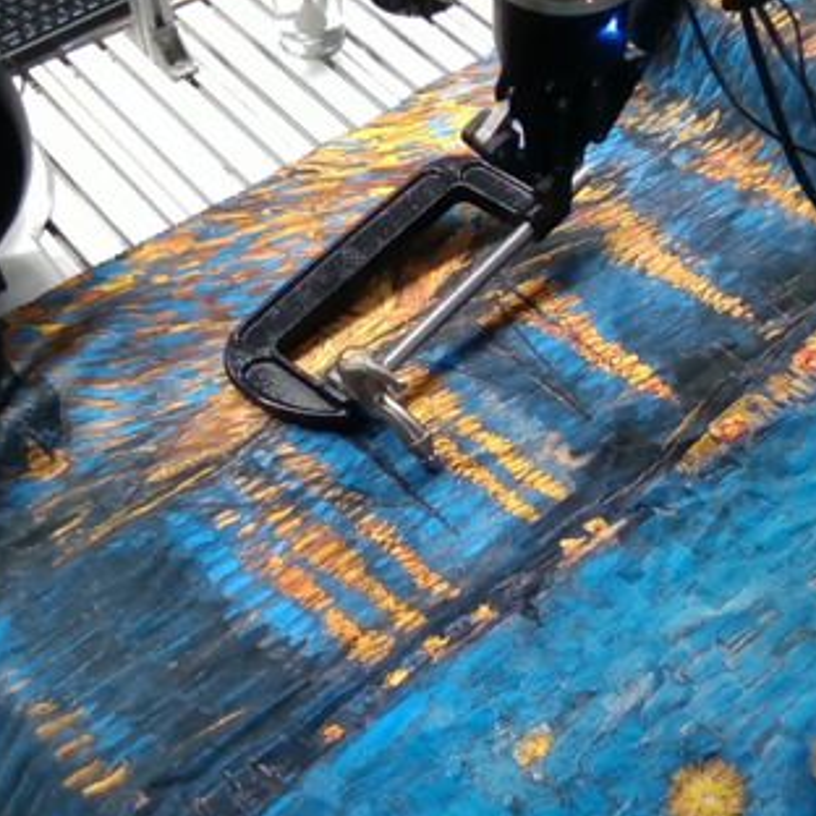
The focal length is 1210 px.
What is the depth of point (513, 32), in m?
0.635
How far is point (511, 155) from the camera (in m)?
0.689
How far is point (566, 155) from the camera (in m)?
0.736
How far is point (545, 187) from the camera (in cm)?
74.3
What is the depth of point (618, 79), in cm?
72.0
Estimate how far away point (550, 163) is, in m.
0.720
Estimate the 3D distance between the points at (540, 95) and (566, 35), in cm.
5.3
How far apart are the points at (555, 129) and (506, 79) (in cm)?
4.4
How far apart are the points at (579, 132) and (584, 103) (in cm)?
2.1
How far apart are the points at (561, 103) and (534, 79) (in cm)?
2.3
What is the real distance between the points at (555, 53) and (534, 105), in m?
0.046
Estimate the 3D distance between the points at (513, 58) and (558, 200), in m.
0.122
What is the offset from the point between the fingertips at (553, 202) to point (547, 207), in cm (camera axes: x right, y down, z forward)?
-0.4, 0.6, -1.4
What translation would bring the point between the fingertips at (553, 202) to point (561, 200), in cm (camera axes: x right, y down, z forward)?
0.4, 0.2, -1.8
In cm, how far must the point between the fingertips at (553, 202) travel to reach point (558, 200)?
2.0
